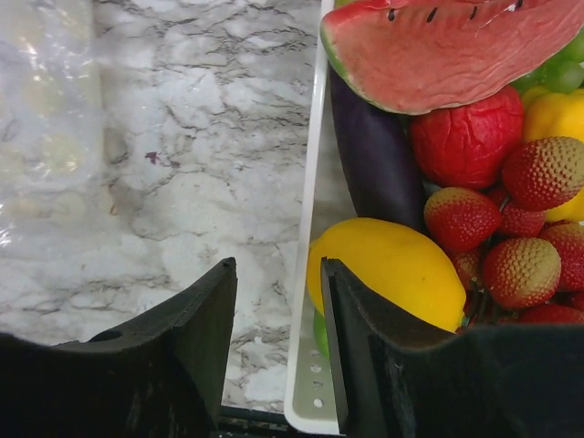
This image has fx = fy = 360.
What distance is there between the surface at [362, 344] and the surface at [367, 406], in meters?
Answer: About 0.012 m
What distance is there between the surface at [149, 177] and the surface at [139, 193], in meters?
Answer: About 0.015 m
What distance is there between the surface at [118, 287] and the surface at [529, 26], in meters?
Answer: About 0.312 m
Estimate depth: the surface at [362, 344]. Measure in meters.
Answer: About 0.071 m
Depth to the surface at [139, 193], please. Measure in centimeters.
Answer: About 26.3 cm
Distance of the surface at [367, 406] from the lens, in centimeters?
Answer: About 7.0 cm
